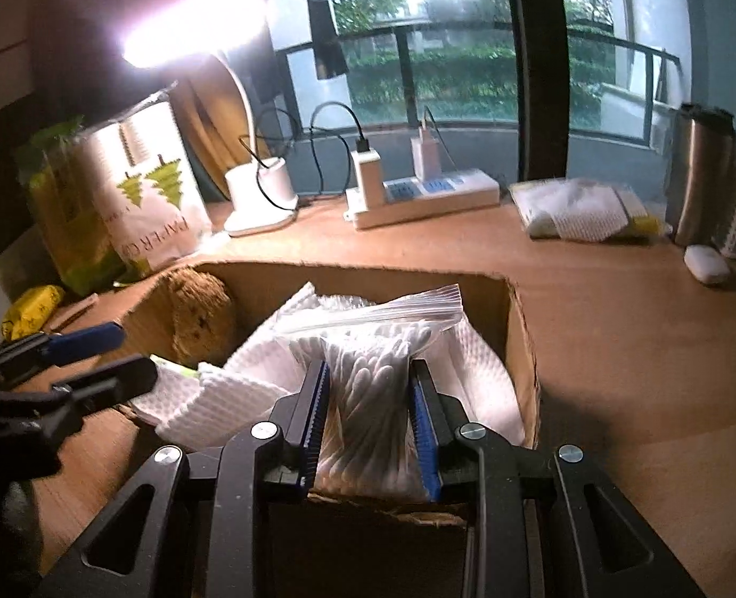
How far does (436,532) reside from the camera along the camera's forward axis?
13.3cm

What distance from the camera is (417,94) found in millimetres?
451

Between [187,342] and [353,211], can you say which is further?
[353,211]

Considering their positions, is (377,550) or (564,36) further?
(564,36)

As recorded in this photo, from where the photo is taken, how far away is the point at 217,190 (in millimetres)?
523

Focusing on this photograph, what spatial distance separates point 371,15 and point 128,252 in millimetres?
506

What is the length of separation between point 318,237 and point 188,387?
0.271 m

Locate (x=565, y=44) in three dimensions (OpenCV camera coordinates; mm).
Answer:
(276, -346, 287)

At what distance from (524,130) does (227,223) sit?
472 millimetres

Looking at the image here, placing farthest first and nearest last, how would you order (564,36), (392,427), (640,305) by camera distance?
(564,36)
(640,305)
(392,427)

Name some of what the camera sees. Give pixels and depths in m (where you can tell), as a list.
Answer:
- wooden counter (638, 361): 0.176 m
- steel tumbler (702, 169)
- white quilted cloth (244, 387): 0.129 m
- wrapped white pack (580, 209): 0.285 m
- cardboard box (524, 350): 0.138 m

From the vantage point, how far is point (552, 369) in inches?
7.65

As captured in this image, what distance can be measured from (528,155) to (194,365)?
50.7 cm

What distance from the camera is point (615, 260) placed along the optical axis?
10.29 inches

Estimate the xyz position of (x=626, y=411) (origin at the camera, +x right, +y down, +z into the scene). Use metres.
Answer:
(0.165, 0.075, 0.153)

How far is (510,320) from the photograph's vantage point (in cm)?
17.0

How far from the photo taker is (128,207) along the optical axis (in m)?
0.312

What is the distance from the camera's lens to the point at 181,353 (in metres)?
0.228
